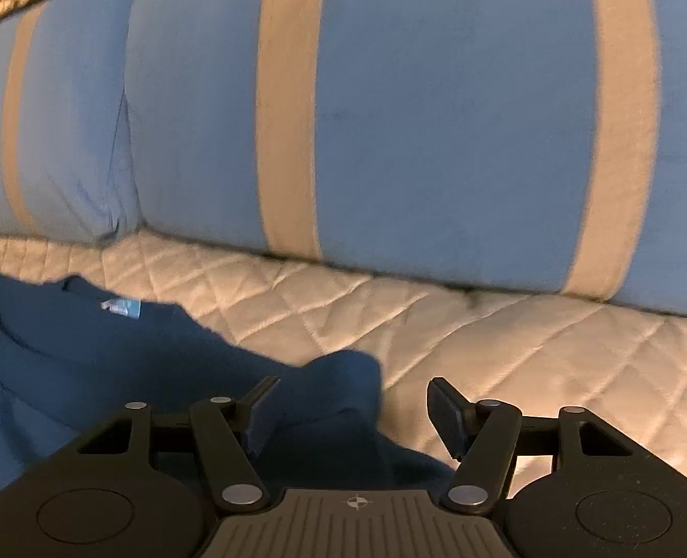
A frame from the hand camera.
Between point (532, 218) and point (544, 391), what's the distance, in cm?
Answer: Around 10.4 centimeters, point to point.
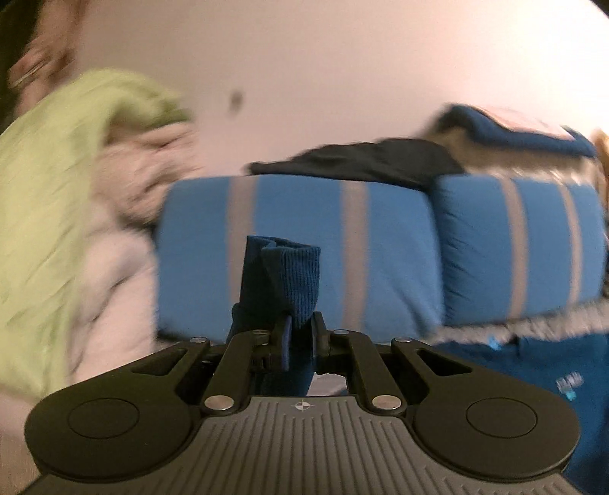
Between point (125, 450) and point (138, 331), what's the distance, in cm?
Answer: Around 43.6 centimeters, point to point.
